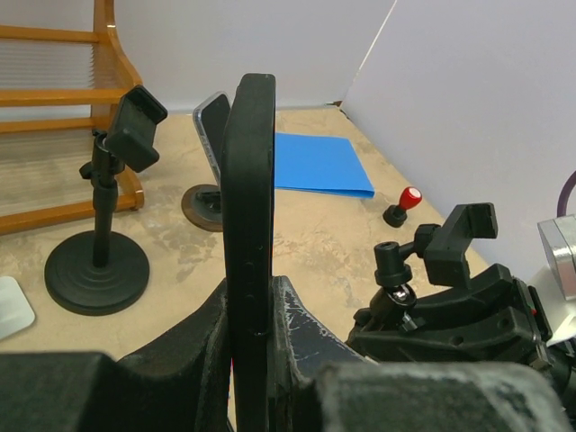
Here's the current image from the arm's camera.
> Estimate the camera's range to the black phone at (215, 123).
18.6 inches
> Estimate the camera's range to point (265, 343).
4.3 inches
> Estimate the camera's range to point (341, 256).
24.4 inches
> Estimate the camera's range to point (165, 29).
23.9 inches
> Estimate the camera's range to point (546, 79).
26.5 inches
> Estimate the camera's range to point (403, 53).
34.5 inches
